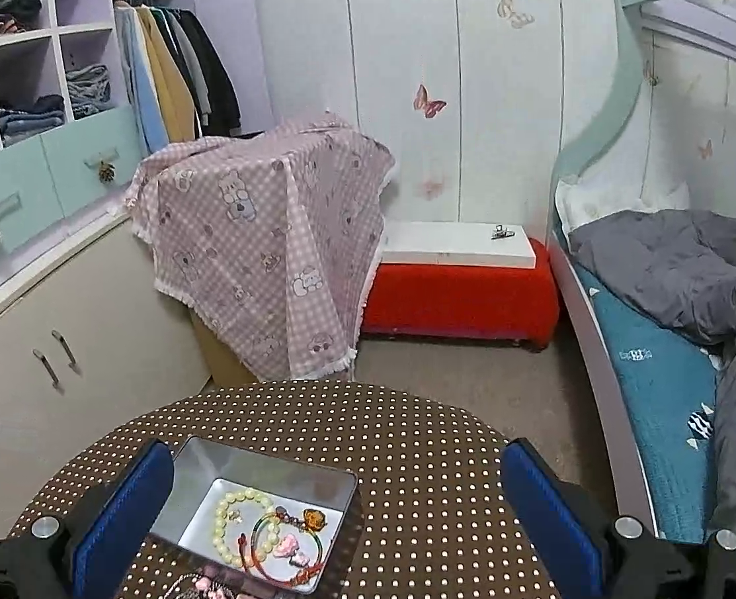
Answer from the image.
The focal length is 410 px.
distance from the point at x=58, y=325 to the point at x=401, y=167 (inches) = 51.8
distance from the point at x=598, y=465 to the point at x=369, y=147 (inches) = 50.0
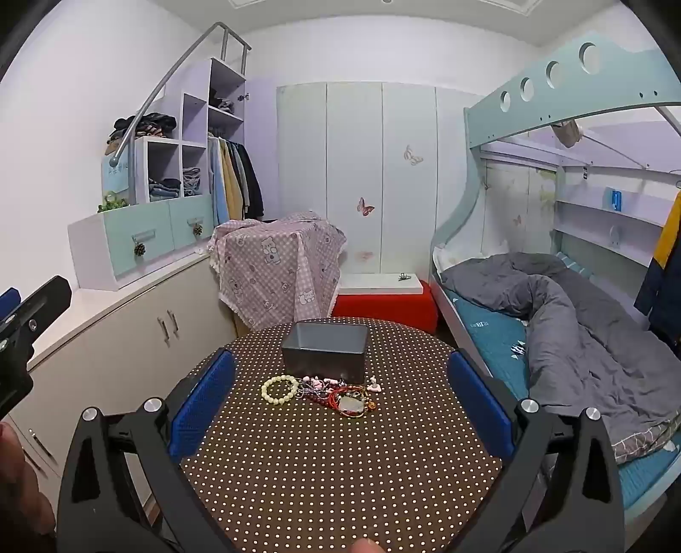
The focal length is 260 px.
distance from the point at x=415, y=322 to the point at x=439, y=306 (inches) = 7.5
distance from the point at x=325, y=51 to the point at x=321, y=160 (inches) = 36.1
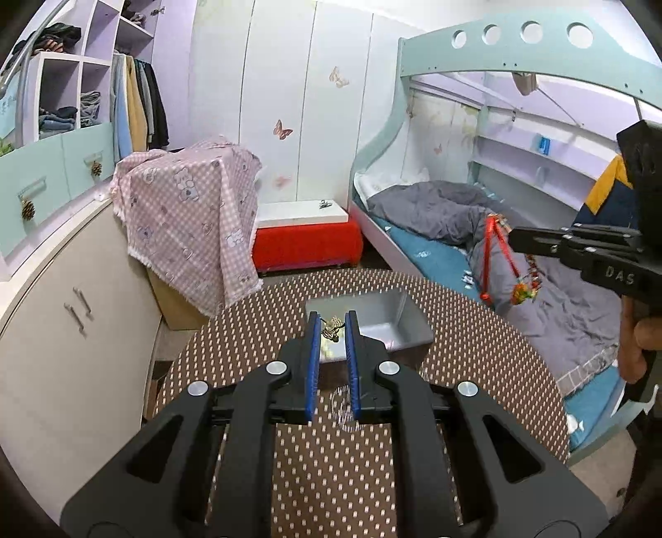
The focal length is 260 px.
distance from the point at x=299, y=258 to the point at x=391, y=120 (inches) = 45.0
distance from the point at x=201, y=335 to the point at x=483, y=80 (inches) = 98.2
